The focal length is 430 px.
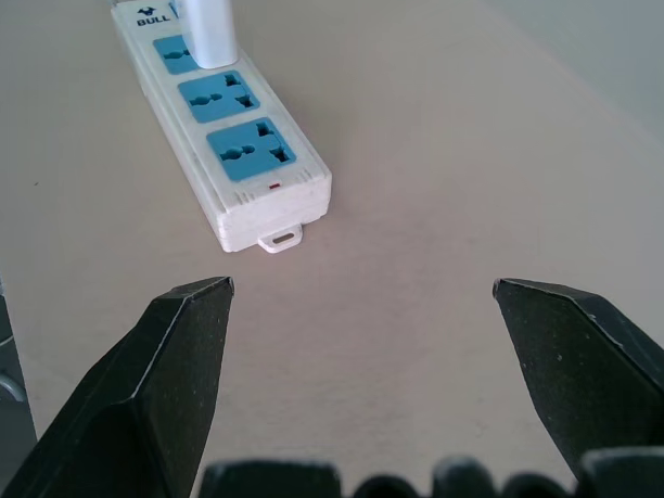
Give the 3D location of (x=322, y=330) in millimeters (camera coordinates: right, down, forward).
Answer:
(-4, 39, 206)

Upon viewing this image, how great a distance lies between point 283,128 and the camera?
222 millimetres

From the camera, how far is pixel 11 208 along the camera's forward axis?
0.702ft

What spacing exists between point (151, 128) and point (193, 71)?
48mm

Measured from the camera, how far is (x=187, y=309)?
0.248 feet

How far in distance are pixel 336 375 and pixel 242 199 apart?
3.60 inches

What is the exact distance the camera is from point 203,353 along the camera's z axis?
0.084 meters

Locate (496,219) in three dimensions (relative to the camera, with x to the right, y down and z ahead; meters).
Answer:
(0.100, -0.018, 0.259)

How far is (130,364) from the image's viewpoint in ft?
0.207

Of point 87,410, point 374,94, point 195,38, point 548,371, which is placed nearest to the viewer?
point 87,410

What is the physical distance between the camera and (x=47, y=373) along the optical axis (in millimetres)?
176

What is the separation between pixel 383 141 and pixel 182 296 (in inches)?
8.87

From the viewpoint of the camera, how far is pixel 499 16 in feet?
1.275

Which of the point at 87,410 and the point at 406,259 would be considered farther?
the point at 406,259

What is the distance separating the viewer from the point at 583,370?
72 millimetres

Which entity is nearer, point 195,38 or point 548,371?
point 548,371

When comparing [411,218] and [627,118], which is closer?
[411,218]

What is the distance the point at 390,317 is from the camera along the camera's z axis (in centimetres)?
21.5

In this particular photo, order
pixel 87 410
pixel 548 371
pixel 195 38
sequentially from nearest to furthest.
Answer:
pixel 87 410 → pixel 548 371 → pixel 195 38

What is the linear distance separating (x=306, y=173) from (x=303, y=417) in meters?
0.112

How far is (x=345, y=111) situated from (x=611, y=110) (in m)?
0.216

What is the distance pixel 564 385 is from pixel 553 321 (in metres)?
0.011

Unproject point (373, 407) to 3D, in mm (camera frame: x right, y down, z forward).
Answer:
(18, 70, 190)
